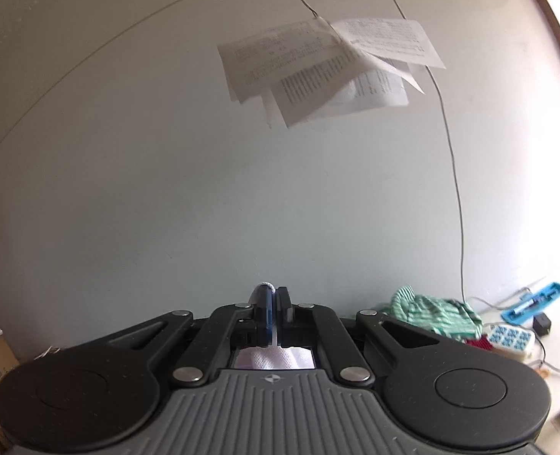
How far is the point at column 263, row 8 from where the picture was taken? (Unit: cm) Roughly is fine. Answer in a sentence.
In camera coordinates, the point at column 263, row 8 has a depth of 68 cm.
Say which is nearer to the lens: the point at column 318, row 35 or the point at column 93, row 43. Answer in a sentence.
Checking the point at column 318, row 35 against the point at column 93, row 43, the one with less depth is the point at column 318, row 35.
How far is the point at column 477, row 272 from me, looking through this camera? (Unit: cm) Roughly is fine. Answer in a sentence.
Relative to the camera, the point at column 477, row 272 sits at a depth of 74 cm.
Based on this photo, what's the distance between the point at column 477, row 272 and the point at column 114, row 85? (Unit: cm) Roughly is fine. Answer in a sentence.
As the crow flies, the point at column 477, row 272 to the point at column 114, row 85 is 134 cm.
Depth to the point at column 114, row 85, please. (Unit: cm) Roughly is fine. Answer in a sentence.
Looking through the camera, the point at column 114, row 85 is about 76 cm away.
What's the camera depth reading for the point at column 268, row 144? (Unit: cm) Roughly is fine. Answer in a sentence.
The image puts the point at column 268, row 144 at a depth of 75 cm.
